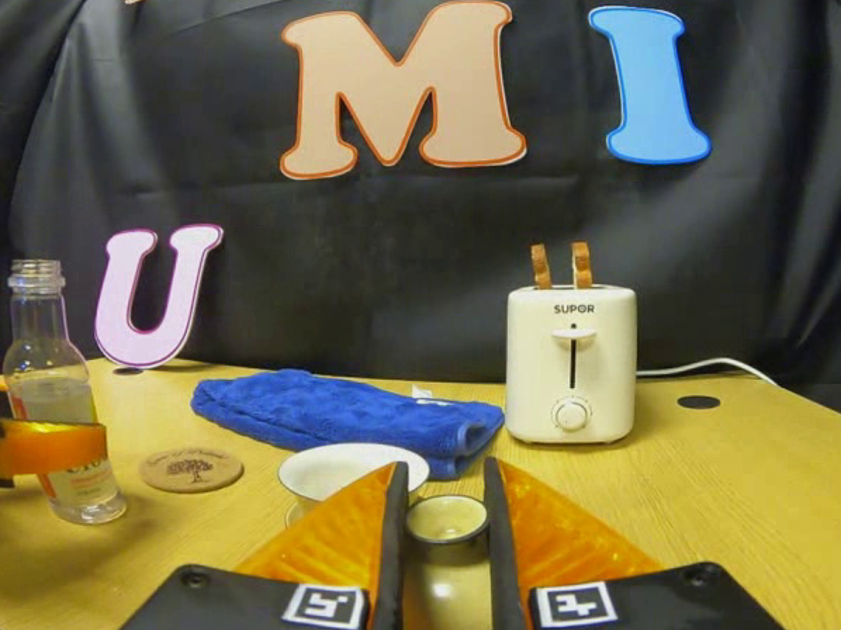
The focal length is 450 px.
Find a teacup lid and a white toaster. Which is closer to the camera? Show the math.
Teacup lid: at (447, 525), depth: about 11.5 cm
White toaster: at (571, 362), depth: about 40.5 cm
Compare the depths: 11.5 < 40.5
Closer to the camera: teacup lid
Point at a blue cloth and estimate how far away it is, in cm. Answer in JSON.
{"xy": [331, 412], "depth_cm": 45.1}
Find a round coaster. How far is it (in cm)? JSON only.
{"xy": [190, 468], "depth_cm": 31.4}
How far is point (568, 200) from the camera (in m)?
0.659
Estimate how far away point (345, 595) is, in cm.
6.2
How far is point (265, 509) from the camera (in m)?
0.270
